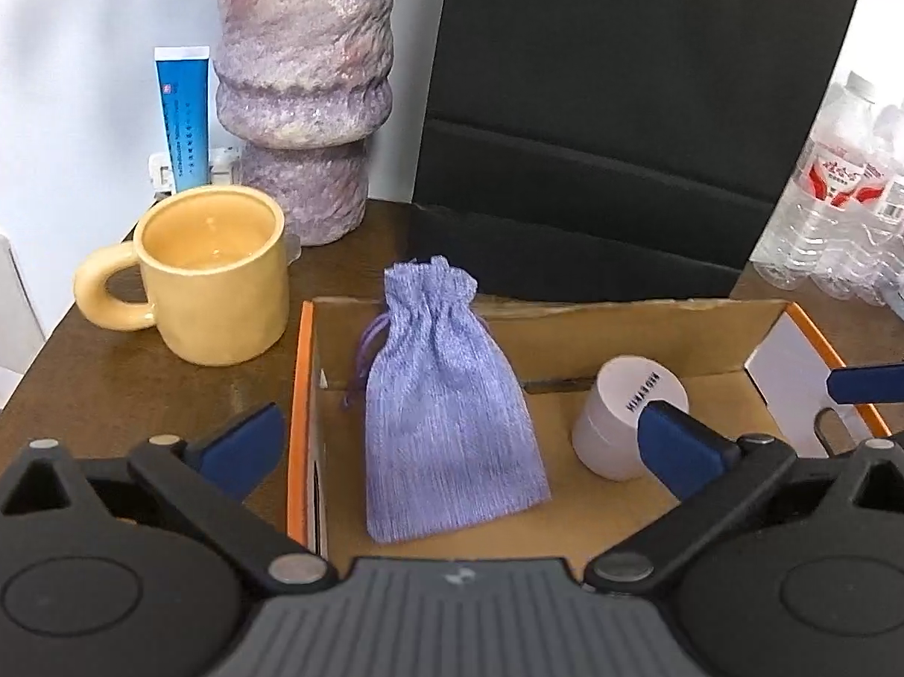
Operator: Please identify which of the yellow mug and the purple drawstring pouch is nearest the camera.
Robot: the purple drawstring pouch
Operator: Please identify which of the black paper bag and the orange-edged cardboard box at pixel (750, 366) is nearest the camera.
Robot: the black paper bag
Operator: width of the purple drawstring pouch?
Robot: approx. 7.5 cm
Operator: distance from the black paper bag at pixel (643, 36) to the purple drawstring pouch at pixel (452, 456)?
Robot: approx. 26.0 cm
